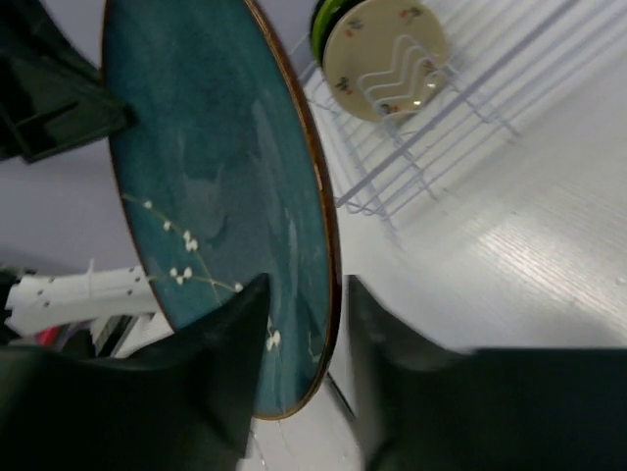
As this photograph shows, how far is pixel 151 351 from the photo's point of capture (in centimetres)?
7.6

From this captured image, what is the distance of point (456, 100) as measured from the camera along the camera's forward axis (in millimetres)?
480

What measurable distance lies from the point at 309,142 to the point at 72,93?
19.7 centimetres

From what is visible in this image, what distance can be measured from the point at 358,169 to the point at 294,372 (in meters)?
0.439

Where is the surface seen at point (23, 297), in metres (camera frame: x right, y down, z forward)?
(-0.382, 0.083, 0.485)

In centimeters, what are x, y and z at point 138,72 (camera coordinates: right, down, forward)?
(-10.0, -8.8, 20.8)

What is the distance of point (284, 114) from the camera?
0.127 m

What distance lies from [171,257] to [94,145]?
551mm

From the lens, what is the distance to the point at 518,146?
0.406m

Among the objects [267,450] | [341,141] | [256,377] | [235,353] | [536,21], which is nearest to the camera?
[235,353]

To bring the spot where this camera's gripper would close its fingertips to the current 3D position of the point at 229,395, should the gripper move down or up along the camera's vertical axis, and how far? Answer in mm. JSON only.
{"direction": "down", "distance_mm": 19}

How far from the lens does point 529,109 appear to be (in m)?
0.412

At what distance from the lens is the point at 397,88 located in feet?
1.658

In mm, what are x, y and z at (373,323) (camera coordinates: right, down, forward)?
(13, 22, 94)

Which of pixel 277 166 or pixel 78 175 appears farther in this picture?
pixel 78 175

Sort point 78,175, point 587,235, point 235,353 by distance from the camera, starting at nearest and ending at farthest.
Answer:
point 235,353
point 587,235
point 78,175

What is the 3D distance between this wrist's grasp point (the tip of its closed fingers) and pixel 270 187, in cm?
4.0

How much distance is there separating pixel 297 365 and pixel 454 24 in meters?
0.540

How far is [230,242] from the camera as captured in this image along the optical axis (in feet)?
0.650

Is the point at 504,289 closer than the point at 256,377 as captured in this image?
No

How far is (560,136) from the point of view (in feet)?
1.243

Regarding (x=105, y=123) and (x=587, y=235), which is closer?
(x=105, y=123)

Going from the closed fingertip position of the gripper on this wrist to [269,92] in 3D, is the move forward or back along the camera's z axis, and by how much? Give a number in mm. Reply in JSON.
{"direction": "back", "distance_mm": 19}

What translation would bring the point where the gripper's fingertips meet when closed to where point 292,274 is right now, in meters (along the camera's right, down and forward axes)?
(-0.006, -0.003, 0.003)

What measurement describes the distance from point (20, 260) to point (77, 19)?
458mm

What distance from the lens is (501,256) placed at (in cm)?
38.2

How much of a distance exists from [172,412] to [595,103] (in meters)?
0.447
